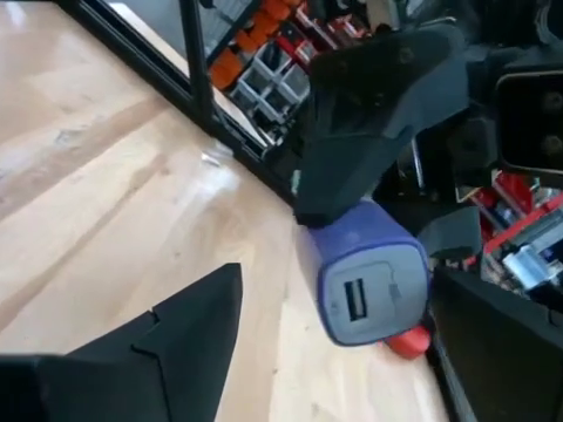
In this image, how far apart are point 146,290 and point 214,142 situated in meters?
0.291

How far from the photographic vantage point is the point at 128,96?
0.458 metres

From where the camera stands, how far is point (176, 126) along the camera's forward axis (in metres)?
0.498

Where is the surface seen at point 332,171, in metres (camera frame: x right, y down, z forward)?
(0.016, -0.012, 0.117)

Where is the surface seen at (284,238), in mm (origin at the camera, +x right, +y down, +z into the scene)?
(4, 37, 506)

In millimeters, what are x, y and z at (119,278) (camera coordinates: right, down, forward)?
(-120, 50, 284)

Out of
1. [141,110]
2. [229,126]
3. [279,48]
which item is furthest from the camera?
[279,48]

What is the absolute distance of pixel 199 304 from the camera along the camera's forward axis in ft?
0.253

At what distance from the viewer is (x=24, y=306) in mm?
226

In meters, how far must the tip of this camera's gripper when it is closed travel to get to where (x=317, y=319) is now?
0.342

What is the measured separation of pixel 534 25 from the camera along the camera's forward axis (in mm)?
172

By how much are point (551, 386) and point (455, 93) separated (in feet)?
0.359

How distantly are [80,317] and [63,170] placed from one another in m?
0.132

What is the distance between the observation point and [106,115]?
404mm

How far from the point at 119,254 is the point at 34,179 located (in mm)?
82

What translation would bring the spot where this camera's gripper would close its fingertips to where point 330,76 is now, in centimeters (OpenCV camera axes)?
(0.4, -7.1, 3.7)

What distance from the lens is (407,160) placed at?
0.173 meters

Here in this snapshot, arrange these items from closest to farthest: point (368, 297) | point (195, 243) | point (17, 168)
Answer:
point (368, 297), point (17, 168), point (195, 243)

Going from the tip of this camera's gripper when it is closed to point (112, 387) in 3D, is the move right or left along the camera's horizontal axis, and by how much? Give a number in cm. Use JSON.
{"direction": "left", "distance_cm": 3.6}

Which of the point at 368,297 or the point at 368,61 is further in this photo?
the point at 368,61

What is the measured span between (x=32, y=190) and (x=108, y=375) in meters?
0.286

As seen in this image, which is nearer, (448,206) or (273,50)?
(448,206)

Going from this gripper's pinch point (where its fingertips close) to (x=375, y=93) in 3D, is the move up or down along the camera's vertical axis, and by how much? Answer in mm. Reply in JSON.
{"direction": "up", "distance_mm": 61}

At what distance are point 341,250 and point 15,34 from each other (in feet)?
1.447

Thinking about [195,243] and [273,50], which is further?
[273,50]

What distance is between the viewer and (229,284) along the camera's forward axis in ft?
0.297

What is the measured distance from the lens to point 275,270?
1.444ft
